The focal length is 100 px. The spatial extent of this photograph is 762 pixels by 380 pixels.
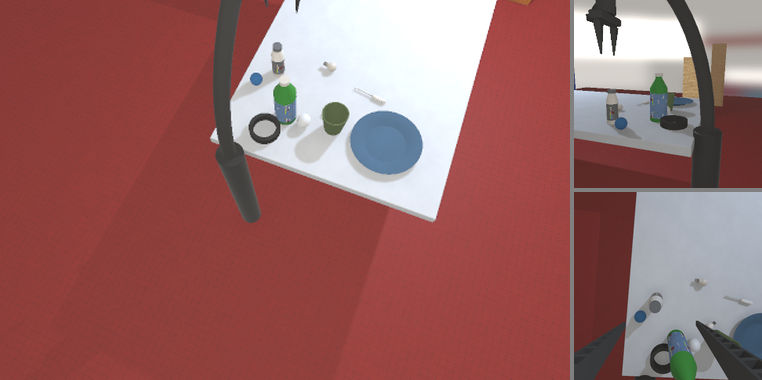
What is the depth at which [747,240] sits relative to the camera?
1.261 feet

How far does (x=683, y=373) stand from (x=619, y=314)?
2.966 ft

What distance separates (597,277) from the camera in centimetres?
92.2

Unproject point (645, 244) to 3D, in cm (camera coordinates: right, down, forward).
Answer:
(-8.6, -15.4, 35.4)

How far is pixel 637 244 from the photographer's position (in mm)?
352

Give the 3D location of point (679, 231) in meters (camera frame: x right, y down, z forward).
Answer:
(0.042, -0.206, 0.360)

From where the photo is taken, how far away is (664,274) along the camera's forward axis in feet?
1.208

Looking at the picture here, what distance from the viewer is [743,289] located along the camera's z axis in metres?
0.398

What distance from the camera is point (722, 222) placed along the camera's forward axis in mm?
371

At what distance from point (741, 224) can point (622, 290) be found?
978 millimetres

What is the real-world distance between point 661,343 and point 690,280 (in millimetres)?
269

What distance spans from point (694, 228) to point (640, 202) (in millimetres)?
223

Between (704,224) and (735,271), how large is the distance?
21.8 centimetres

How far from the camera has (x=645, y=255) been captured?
1.172ft

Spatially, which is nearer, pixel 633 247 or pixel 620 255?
pixel 633 247

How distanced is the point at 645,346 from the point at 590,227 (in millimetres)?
1138

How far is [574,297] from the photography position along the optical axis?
36.20 inches

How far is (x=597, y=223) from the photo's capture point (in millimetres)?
885

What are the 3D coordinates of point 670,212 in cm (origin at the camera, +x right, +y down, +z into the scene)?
(1.0, -27.3, 35.3)
